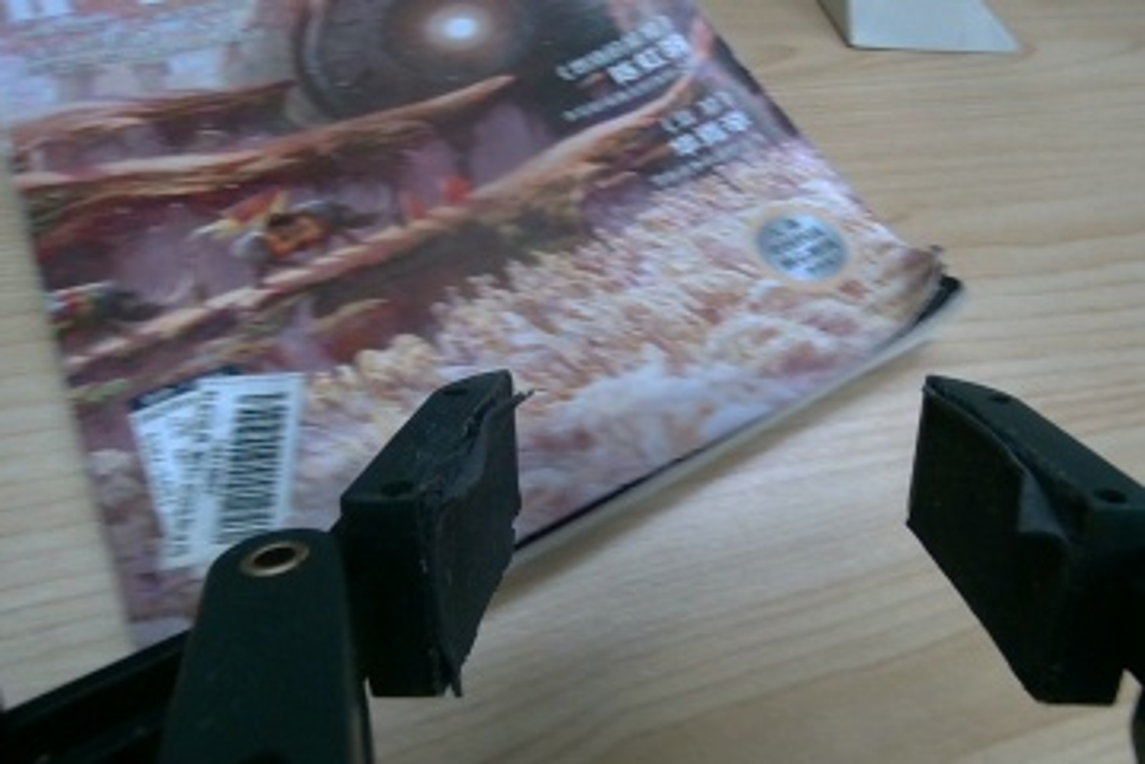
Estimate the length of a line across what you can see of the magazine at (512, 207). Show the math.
Real size ~ 18.8 cm
Edge pixels: (54, 325), (800, 134)
Size in pixels = sqrt((800 - 54)**2 + (325 - 134)**2) = 770 px
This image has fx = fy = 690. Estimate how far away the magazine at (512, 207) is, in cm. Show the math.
Depth = focal length * real size / size in pixels = 690 * 18.8 / 770 = 16.8 cm
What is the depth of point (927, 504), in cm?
9.1
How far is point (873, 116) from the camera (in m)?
0.247
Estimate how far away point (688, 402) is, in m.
0.151
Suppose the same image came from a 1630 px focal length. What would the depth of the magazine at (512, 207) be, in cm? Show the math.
Depth = focal length * real size / size in pixels = 1630 * 18.8 / 770 = 39.8 cm
